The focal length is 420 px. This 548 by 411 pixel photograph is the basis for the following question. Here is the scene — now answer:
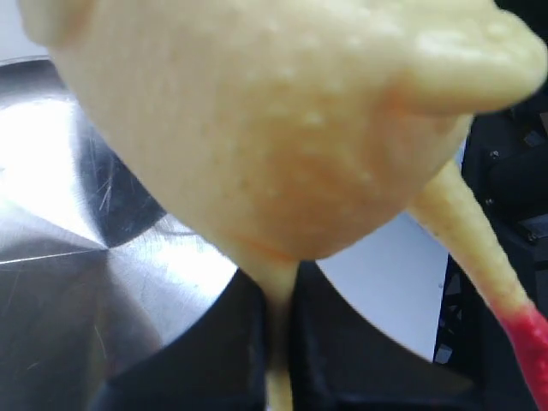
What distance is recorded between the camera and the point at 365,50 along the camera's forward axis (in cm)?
6.6

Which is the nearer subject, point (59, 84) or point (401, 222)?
point (59, 84)

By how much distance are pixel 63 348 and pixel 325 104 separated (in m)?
0.231

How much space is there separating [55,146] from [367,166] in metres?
0.248

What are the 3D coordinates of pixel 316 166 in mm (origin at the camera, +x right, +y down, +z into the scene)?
(8, -3, 73)

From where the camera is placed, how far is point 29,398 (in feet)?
0.718

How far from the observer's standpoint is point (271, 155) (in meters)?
0.073

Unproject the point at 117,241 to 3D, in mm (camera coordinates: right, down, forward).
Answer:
(-98, 35, 267)

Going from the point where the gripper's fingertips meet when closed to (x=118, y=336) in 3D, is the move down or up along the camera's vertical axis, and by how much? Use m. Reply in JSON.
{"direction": "down", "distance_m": 0.056}

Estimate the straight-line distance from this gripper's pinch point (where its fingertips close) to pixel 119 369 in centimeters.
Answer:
17.0

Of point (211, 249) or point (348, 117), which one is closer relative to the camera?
point (348, 117)

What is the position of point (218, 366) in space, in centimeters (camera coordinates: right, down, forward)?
(-0.8, 2.6, 6.2)

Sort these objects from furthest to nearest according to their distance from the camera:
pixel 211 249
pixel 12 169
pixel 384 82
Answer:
pixel 211 249 > pixel 12 169 > pixel 384 82

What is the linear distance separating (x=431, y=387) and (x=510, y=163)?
0.457 meters

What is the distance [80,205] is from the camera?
0.864 feet

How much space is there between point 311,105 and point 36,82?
25.9 cm

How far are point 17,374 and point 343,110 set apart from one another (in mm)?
236

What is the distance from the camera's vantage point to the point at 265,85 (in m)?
0.068

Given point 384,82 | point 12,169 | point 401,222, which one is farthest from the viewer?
point 401,222

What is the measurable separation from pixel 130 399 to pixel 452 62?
0.211ft

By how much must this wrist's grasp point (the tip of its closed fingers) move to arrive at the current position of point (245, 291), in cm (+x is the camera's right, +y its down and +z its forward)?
(-0.8, -0.9, -2.9)

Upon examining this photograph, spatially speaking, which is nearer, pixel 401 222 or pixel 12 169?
pixel 12 169

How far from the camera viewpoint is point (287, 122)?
0.229 feet

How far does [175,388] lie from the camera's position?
5.4 centimetres

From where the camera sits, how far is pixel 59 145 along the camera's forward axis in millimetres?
268

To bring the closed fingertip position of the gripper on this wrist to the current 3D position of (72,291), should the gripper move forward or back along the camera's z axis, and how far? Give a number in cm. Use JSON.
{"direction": "forward", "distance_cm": 12.7}

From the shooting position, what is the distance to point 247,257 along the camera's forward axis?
0.089 m
